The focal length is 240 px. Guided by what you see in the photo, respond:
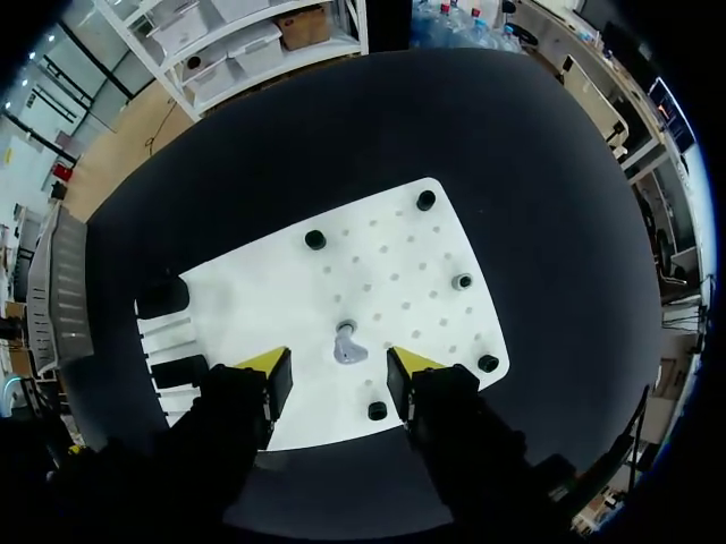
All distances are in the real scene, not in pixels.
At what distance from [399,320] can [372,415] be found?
0.07m

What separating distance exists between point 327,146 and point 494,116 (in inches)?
6.91

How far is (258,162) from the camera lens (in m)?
0.19

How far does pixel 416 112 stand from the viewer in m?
0.18

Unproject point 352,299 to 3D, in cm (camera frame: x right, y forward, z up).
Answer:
(0.3, 15.3, -2.3)

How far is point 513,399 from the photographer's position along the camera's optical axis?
133mm

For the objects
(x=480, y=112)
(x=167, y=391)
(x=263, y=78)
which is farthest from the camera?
(x=263, y=78)

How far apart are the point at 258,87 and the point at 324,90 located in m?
1.43

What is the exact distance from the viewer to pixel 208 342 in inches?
6.11

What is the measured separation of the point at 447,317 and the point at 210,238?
0.629 ft

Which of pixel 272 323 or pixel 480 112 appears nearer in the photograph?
pixel 272 323

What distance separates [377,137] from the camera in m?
0.18

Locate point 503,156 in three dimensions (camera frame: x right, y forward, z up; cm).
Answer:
(14.0, 16.8, 9.7)

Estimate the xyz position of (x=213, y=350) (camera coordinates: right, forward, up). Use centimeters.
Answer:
(-10.2, 15.4, -6.6)

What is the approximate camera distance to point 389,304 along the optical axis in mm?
151

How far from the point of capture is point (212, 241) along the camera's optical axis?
176mm

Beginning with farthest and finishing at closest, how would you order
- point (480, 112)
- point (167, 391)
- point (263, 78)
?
1. point (263, 78)
2. point (480, 112)
3. point (167, 391)

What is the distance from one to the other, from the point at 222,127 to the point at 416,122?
197 millimetres

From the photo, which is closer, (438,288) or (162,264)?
(438,288)

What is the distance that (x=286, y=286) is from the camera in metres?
0.16

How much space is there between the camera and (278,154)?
0.18 m

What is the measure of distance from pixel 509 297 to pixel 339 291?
126 millimetres

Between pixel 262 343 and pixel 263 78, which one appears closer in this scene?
pixel 262 343
